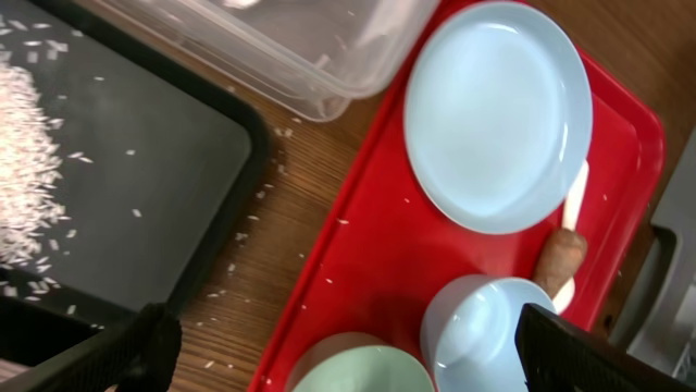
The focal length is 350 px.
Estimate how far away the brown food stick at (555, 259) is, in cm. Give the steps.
Real size ≈ 3.3 cm
Opposite edges: (542, 250), (574, 272)
Size in the image = sqrt((574 - 542)^2 + (272 - 250)^2) = 39 px
Distance from the camera = focal length * real size / size in the image = 350 * 3.3 / 39 = 29.6 cm
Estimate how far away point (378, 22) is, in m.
0.258
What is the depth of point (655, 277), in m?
0.368
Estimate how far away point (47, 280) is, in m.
0.220
